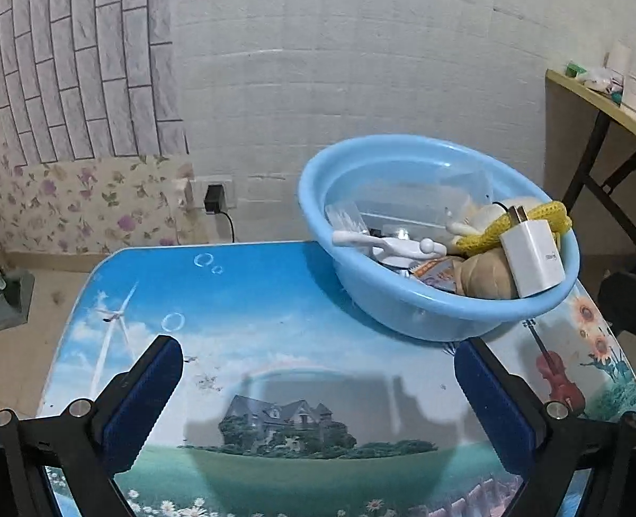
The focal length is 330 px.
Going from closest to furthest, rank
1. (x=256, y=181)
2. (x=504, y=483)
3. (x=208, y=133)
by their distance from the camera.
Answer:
1. (x=504, y=483)
2. (x=208, y=133)
3. (x=256, y=181)

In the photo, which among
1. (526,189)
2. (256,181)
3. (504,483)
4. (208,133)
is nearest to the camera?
(504,483)

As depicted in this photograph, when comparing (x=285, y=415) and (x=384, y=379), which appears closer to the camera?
(x=285, y=415)

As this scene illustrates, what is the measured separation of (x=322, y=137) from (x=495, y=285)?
0.618 m

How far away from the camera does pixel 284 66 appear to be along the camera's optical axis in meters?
0.597

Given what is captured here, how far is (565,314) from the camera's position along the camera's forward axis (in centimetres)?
28.1

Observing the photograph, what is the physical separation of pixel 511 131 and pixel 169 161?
2.933 feet

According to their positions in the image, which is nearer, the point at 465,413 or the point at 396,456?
the point at 396,456

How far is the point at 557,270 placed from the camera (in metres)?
0.167

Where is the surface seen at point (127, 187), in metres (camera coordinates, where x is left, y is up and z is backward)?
(0.536, 0.194, -0.784)

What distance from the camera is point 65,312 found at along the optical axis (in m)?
0.870

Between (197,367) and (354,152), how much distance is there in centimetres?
25.4

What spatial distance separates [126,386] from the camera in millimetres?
73

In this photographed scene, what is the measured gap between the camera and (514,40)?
1.727 ft

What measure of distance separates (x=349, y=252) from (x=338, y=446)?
134 millimetres

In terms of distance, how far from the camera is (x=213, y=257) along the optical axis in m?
0.330

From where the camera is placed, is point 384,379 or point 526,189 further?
point 526,189

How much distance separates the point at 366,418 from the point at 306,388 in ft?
0.165

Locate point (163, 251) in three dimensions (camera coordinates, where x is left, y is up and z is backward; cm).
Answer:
(17.3, 0.7, -33.4)

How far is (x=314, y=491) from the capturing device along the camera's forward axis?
172 millimetres

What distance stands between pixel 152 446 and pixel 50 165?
3.095 ft

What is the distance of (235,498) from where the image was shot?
0.165 m

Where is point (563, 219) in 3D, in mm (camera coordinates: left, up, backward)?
(-190, 28, -198)
